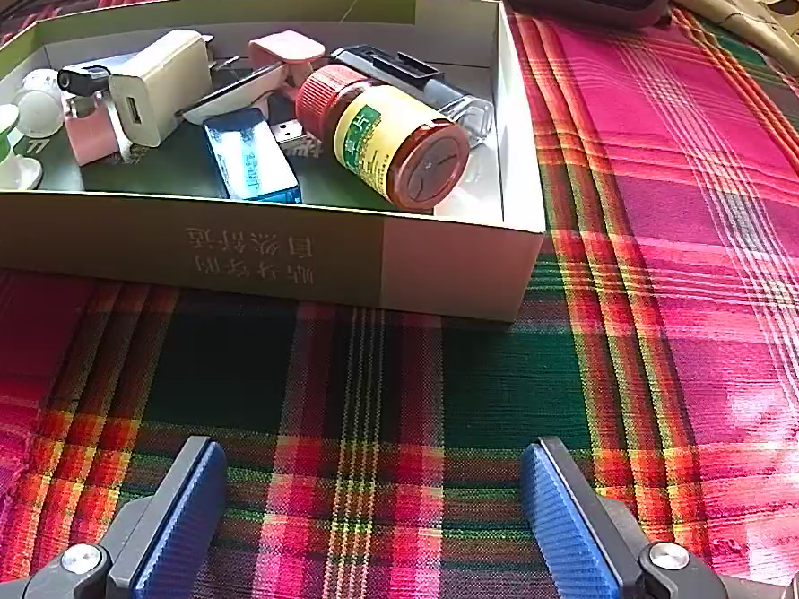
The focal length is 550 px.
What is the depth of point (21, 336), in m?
0.146
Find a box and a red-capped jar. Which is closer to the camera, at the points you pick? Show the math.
Box: pixel (464, 258), depth: about 13.0 cm
Red-capped jar: pixel (410, 152), depth: about 15.0 cm
Comparison: 13.0 < 15.0
Closer to the camera: box
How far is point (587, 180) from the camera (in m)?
0.186
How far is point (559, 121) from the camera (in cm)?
20.9
